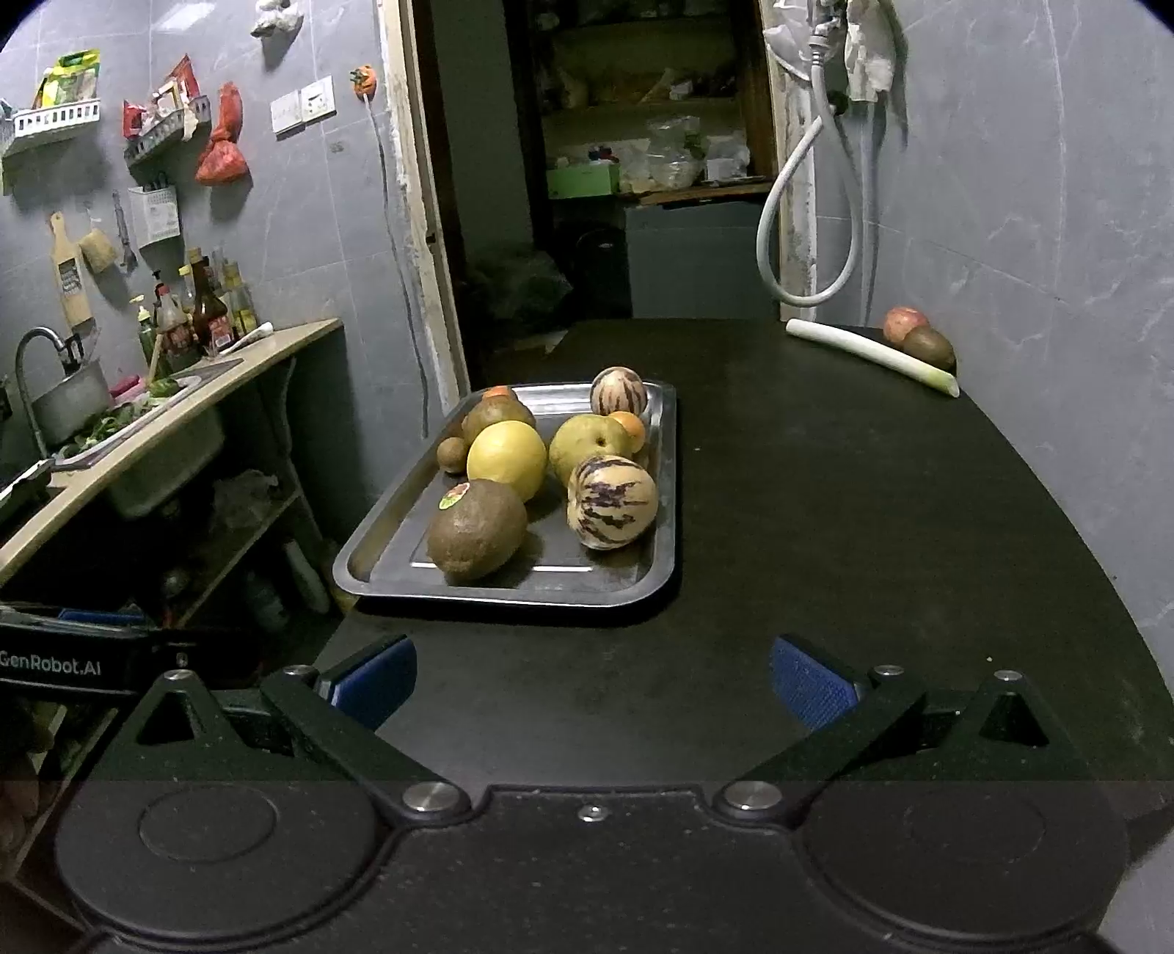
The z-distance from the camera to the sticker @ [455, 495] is 31.2cm.
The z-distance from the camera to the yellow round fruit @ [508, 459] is 35.3cm.
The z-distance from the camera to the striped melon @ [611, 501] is 30.2cm.
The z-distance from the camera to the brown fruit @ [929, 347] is 51.5cm.
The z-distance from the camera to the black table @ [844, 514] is 34.1cm.
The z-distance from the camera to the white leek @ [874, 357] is 55.6cm.
